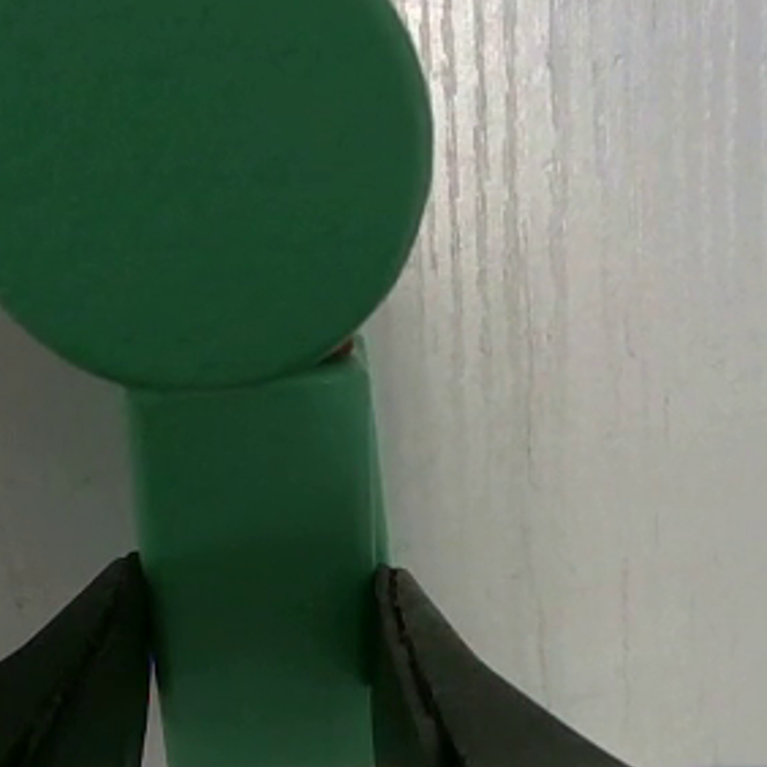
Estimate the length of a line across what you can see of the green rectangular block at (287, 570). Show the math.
True span ≈ 3.1 cm
Edge pixels: (150, 587), (385, 559)
Apparent span = √((385 − 150)² + (587 − 559)²) = 237 px
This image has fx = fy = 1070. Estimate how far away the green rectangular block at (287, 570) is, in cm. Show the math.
Distance = focal length × true span / apparent span = 1070 × 3.1 / 237 = 14.0 cm
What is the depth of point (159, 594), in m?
0.137
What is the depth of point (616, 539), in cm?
17.4
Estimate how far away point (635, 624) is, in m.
0.180
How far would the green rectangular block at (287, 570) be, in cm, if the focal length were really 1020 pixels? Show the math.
Distance = focal length × true span / apparent span = 1020 × 3.1 / 237 = 13.3 cm
